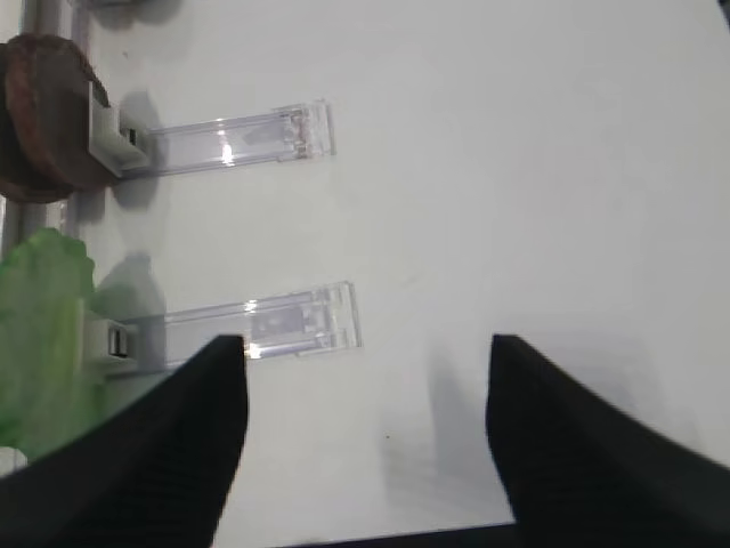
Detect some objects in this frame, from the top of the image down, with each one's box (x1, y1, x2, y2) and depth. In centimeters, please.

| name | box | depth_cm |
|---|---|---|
| brown round object | [5, 34, 116, 190] | 29.3 |
| brown round object | [0, 43, 73, 203] | 30.0 |
| clear plastic strip | [122, 100, 333, 179] | 36.5 |
| green plastic object | [0, 228, 103, 461] | 25.6 |
| clear plastic strip | [122, 282, 362, 374] | 32.5 |

